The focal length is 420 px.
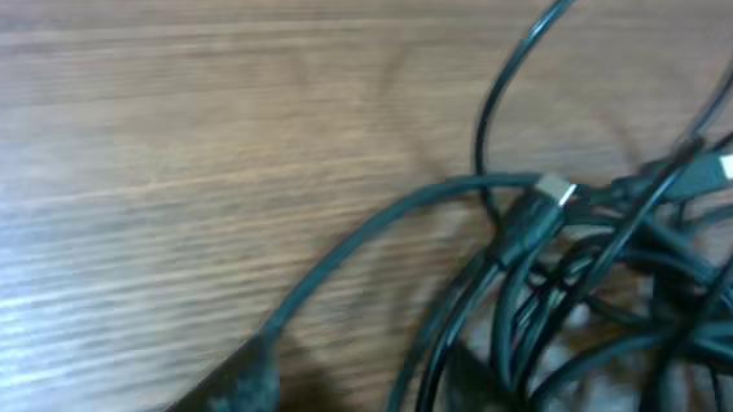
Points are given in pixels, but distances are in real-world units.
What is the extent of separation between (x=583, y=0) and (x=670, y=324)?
129mm

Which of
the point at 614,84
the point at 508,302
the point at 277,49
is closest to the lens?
the point at 508,302

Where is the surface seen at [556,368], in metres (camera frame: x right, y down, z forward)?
(0.054, 0.046, 0.117)

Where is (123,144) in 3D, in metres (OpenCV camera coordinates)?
(-0.064, -0.016, 0.110)

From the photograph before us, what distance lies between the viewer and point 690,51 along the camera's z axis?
0.576 ft

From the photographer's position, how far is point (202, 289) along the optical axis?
10.3 cm

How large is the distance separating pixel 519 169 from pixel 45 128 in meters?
0.136

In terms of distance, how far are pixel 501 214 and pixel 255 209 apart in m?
0.072

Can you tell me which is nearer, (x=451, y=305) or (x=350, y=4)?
(x=451, y=305)

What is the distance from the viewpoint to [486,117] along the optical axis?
0.140 m

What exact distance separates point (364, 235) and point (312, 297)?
0.88 inches

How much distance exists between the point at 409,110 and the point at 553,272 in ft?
0.210

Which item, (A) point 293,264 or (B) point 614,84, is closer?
(A) point 293,264

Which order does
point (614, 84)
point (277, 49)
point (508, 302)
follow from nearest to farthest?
point (508, 302) → point (277, 49) → point (614, 84)

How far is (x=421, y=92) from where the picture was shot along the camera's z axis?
0.450ft

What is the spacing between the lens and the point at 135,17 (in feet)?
0.401

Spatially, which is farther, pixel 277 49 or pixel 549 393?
pixel 277 49

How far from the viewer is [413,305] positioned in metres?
0.114

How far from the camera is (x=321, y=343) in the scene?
4.17 inches

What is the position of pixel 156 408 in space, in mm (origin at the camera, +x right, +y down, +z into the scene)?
(-48, 46, 93)

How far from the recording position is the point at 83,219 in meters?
0.102

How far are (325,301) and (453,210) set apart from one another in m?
0.047

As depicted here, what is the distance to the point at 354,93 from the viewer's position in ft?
0.430
